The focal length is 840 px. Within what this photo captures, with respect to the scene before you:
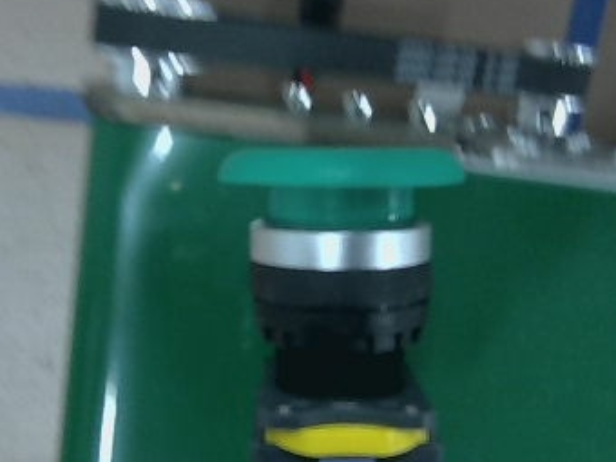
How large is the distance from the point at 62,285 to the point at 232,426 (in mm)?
90

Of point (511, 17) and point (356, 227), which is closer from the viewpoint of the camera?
point (356, 227)

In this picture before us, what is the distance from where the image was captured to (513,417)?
20.7cm

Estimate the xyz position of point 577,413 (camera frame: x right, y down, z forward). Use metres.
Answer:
(0.066, 0.045, 0.208)

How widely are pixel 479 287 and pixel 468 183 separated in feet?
0.08

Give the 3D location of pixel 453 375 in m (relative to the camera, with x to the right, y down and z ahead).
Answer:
(0.035, 0.035, 0.203)

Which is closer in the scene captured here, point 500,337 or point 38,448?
point 500,337

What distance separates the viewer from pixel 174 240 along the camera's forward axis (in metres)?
0.18

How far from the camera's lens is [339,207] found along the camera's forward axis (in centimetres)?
13.7

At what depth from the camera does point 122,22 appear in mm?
173

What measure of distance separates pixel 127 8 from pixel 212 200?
0.143ft

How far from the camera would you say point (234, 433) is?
7.83 inches

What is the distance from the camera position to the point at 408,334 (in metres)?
0.14

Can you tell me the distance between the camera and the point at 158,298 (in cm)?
18.8

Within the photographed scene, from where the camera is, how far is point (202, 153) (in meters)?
0.18

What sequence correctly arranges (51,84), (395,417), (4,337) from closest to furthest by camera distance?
(395,417), (51,84), (4,337)

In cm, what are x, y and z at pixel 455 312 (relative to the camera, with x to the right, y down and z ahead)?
(3.4, 1.9, 19.8)

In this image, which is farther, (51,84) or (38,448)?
(38,448)

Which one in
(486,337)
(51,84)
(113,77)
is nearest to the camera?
(113,77)

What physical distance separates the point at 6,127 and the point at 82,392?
0.09 metres

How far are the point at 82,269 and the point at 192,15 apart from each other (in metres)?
0.06

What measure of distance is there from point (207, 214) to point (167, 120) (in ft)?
0.07

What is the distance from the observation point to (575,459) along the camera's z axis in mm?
211
